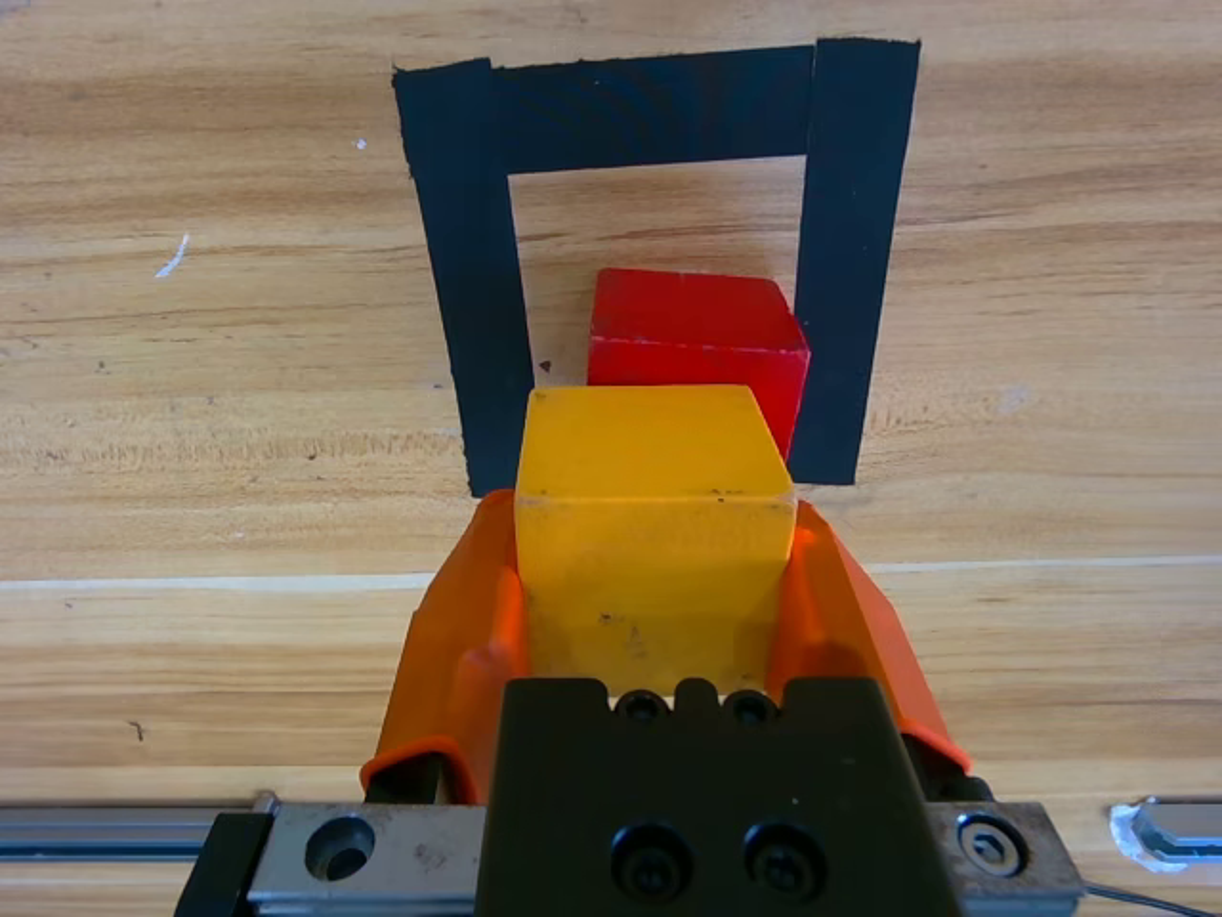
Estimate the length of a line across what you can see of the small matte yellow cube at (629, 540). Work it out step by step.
Actual size ≈ 4.1 cm
Opposite edges: (518, 540), (791, 540)
Apparent size = 791 - 518 = 273 px
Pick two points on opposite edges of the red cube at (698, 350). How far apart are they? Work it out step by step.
Actual size ≈ 4.0 cm
Opposite edges: (593, 327), (804, 373)
Apparent size = sqrt((804 - 593)^2 + (373 - 327)^2) = 216 px
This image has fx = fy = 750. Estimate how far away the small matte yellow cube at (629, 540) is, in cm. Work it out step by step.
Depth = focal length * actual size / apparent size = 750 * 4.1 / 273 = 11.3 cm
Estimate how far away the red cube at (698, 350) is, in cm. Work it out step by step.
Depth = focal length * actual size / apparent size = 750 * 4.0 / 216 = 13.9 cm
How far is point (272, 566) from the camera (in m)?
0.220
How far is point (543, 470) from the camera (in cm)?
11.5
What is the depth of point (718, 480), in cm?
11.2
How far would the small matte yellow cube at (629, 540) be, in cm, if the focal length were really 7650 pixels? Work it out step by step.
Depth = focal length * actual size / apparent size = 7650 * 4.1 / 273 = 114.9 cm
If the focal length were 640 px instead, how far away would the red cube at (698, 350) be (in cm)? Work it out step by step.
Depth = focal length * actual size / apparent size = 640 * 4.0 / 216 = 11.9 cm
